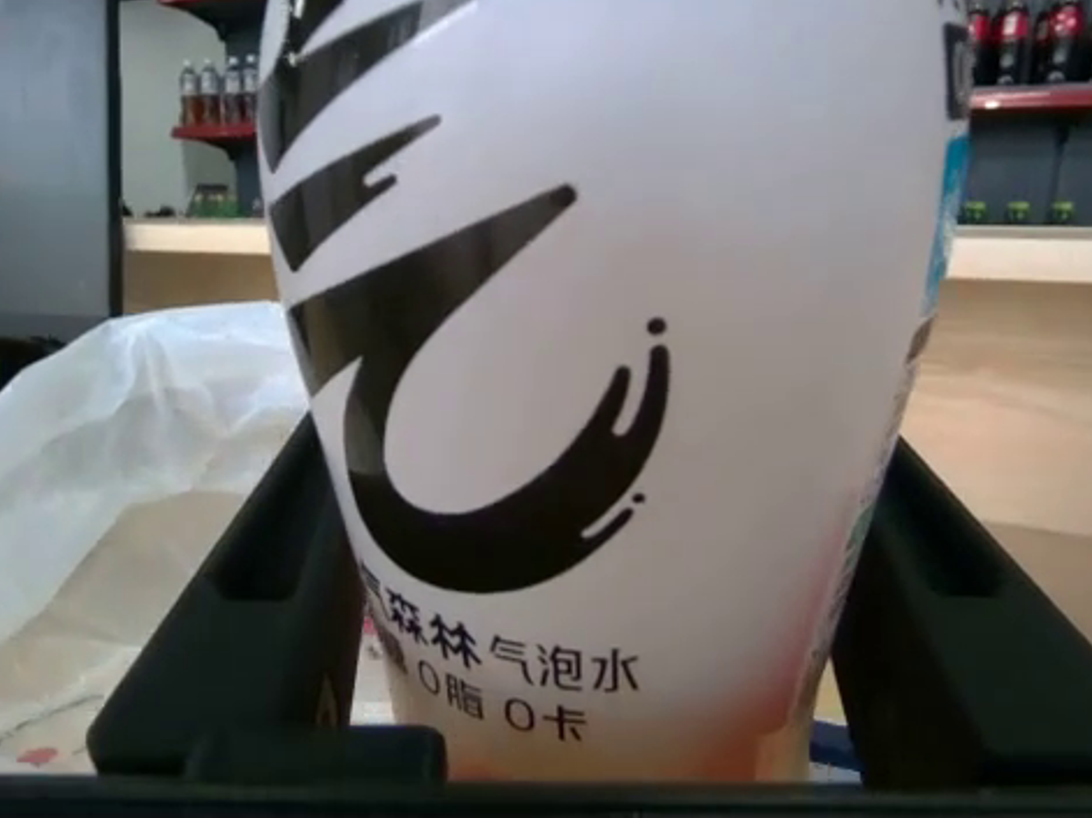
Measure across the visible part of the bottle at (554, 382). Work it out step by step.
Physical size ~ 5.6 cm
Edges: (307, 382), (910, 382)
Size in the image = 910 - 307 = 603 px
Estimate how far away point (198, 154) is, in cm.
257.5
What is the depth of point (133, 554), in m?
0.384
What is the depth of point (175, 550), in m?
0.394
